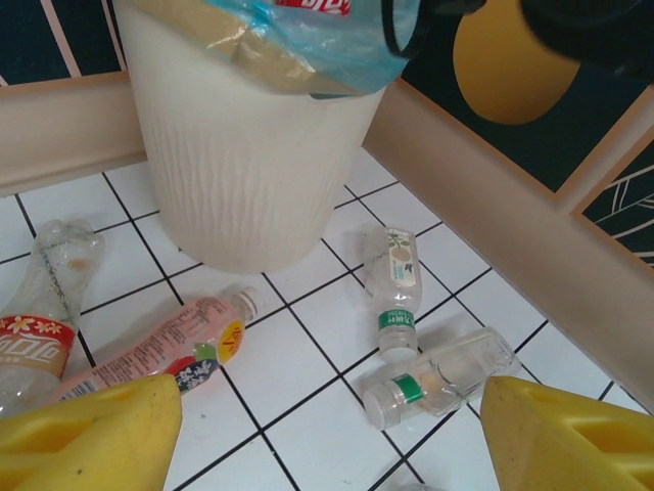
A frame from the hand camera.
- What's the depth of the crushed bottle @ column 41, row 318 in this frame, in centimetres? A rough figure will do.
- Around 34 cm.
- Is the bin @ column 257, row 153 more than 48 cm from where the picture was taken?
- No
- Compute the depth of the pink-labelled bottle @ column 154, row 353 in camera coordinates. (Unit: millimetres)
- 342 mm.
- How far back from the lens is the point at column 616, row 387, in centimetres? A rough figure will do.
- Its depth is about 50 cm.
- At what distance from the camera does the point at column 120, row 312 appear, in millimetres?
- Roughly 422 mm.
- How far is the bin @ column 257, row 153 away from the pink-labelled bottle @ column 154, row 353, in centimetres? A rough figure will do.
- 19 cm or so.
